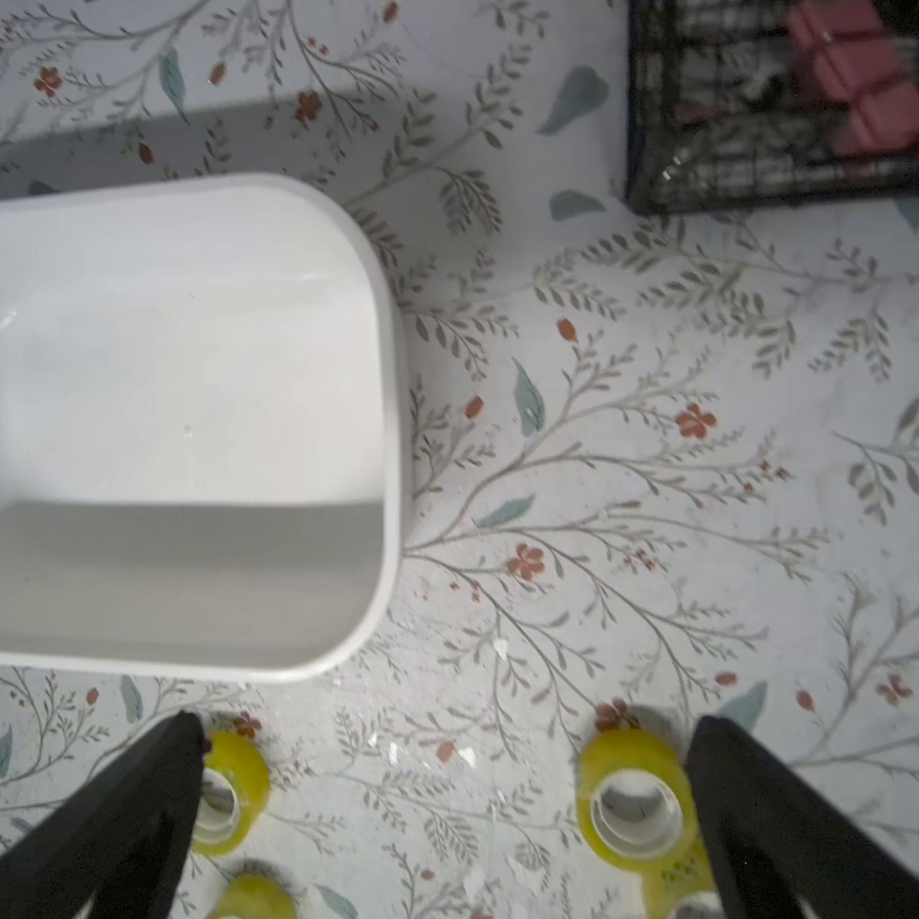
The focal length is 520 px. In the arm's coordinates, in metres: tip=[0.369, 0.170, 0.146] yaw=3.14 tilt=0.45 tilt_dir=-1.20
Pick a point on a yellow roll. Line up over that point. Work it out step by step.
Yellow roll: at (233, 806)
Where the gripper would land: (513, 555)
Gap right in the picture ≈ -0.144 m
Gap up in the picture ≈ -0.130 m
Picture right, in the arm's axes = (cos(yaw), sin(yaw)) = (cos(3.14), sin(3.14)) = (-1.000, 0.002)
Picture up, in the arm's axes = (-sin(yaw), cos(yaw)) = (-0.002, -1.000)
Move = gap right × picture right + gap up × picture up = -0.144 × (-1.000, 0.002) + (-0.130) × (-0.002, -1.000) = (0.144, 0.130) m
New position = tip + move = (0.369, 0.170) + (0.144, 0.130) = (0.513, 0.300) m
Distance to move = √(0.144² + 0.130²) = 0.194 m
Lined up to begin with (within 0.02 m)? 0.194 ≥ 0.02, so no
